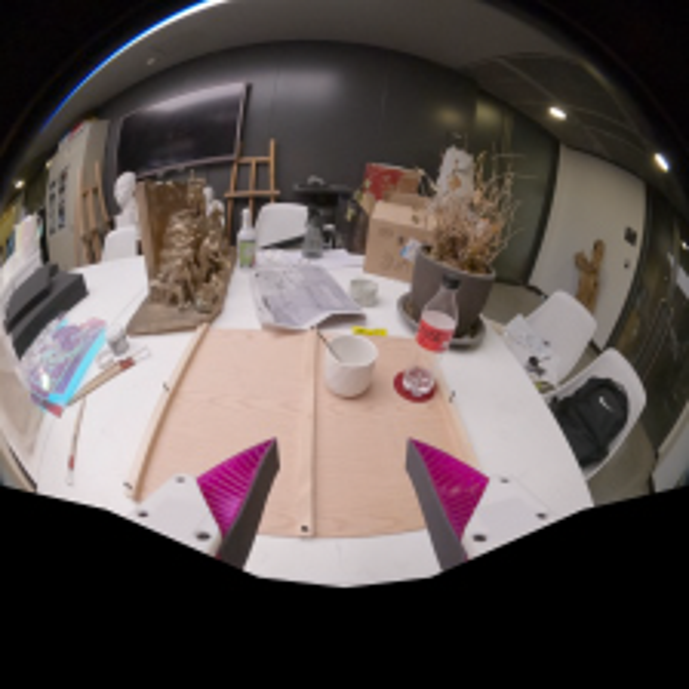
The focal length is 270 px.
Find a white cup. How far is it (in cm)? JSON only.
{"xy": [349, 373], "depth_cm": 44.3}
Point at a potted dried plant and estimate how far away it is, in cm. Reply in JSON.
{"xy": [472, 226], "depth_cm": 59.8}
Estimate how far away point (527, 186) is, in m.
2.522
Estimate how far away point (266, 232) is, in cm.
174.6
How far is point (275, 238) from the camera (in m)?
1.776
